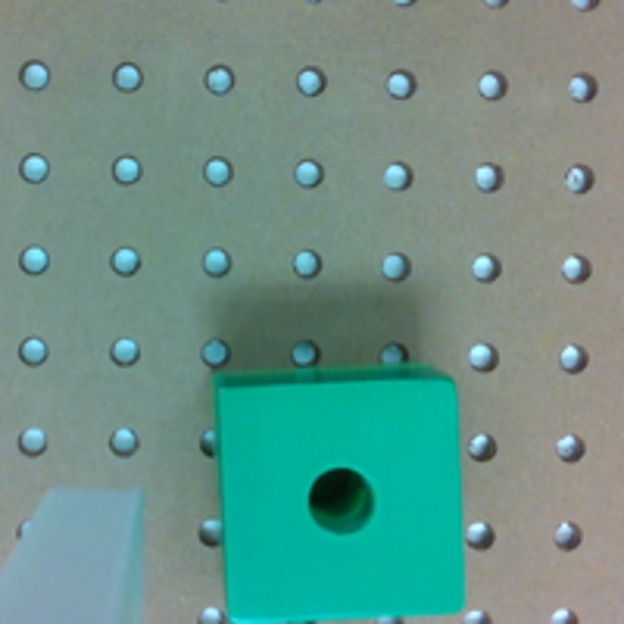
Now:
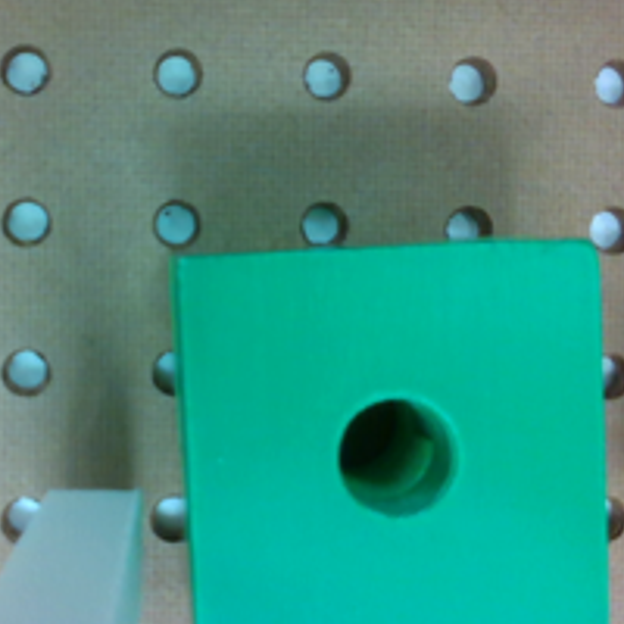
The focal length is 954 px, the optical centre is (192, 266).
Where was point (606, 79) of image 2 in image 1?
[481, 263]
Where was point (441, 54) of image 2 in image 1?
[376, 251]
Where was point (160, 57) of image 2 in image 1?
[206, 252]
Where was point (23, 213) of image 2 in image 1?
[122, 345]
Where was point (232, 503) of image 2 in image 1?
[248, 526]
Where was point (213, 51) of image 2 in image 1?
[238, 249]
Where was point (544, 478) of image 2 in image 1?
[425, 514]
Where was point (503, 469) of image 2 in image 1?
[402, 508]
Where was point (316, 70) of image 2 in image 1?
[301, 257]
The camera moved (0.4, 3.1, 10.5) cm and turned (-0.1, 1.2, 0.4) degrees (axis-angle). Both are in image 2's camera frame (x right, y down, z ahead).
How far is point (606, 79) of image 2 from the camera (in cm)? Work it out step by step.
Same point in image 1: (481, 263)
Lens distortion: small
Without the rotation = (481, 263) rotated by (0.1, -1.2, -0.4) degrees = (459, 259)
Parallax in y = 259 − 79 = 180 px
Pixels from centre = 259 − 266 = -7 px
Depth = (focal length × move down − pixels from centre × move ahead) ÷ parallax = (954 × 3.1 − (-7) × 10.5) ÷ 180 = (2957.4 − (-73.5)) ÷ 180 = 3030.9 ÷ 180 = 16.8 cm
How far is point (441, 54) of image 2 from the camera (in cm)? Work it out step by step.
Same point in image 1: (376, 251)
Lens distortion: small
Without the rotation = (376, 251) rotated by (0.1, -1.2, -0.4) degrees = (355, 248)
Parallax in y = 248 − 54 = 194 px
Pixels from centre = 248 − 266 = -18 px
Depth = (focal length × move down − pixels from centre × move ahead) ÷ parallax = (954 × 3.1 − (-18) × 10.5) ÷ 194 = (2957.4 − (-189)) ÷ 194 = 3146.4 ÷ 194 = 16.2 cm
